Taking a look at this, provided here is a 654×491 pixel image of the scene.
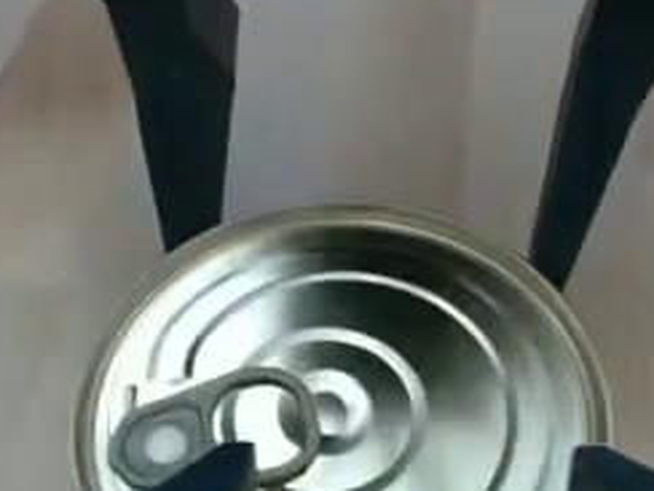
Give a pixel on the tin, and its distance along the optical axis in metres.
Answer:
(347, 433), 0.136 metres

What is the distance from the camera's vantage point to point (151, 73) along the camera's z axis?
0.170 meters

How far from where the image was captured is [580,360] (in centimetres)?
14.2

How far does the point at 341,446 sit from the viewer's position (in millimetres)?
134

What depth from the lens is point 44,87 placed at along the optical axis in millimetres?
257

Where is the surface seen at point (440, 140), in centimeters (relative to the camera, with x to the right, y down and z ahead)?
(3.1, -2.8, 23.7)

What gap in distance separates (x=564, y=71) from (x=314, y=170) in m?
0.082

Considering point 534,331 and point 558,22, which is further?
point 558,22

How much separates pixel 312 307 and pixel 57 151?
0.117 m

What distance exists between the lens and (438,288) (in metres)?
0.153

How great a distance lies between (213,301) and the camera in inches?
6.04

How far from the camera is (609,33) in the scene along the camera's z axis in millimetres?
158

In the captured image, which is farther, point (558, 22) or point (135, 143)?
point (558, 22)

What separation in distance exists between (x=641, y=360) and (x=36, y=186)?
156 millimetres

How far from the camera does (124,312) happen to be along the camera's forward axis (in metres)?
0.152

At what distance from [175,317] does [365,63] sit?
0.434ft

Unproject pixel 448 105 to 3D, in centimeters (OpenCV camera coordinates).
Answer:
(3.4, -3.8, 24.7)

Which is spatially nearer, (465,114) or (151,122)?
(151,122)
